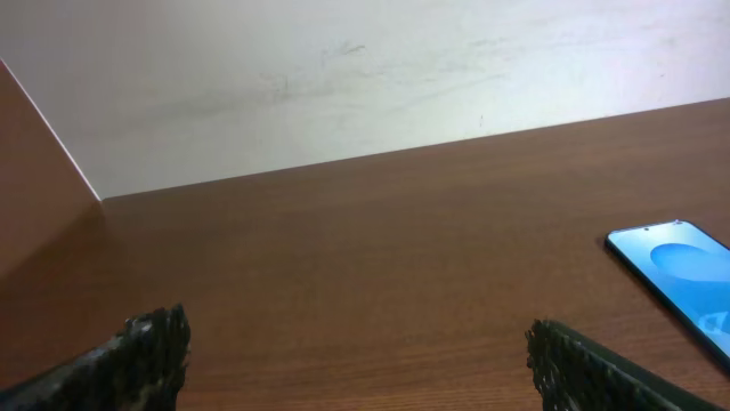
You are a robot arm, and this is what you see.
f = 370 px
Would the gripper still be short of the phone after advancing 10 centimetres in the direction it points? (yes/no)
Yes
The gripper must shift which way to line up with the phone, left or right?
I'd say right.
